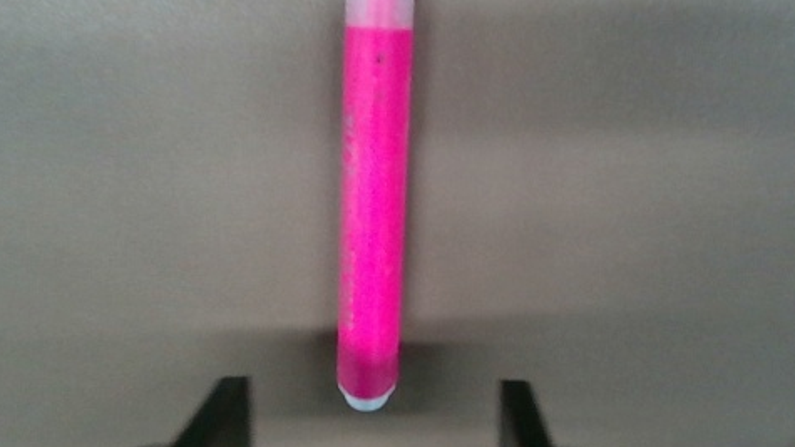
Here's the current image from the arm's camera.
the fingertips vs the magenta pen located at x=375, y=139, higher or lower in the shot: lower
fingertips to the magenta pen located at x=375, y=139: 7.0cm
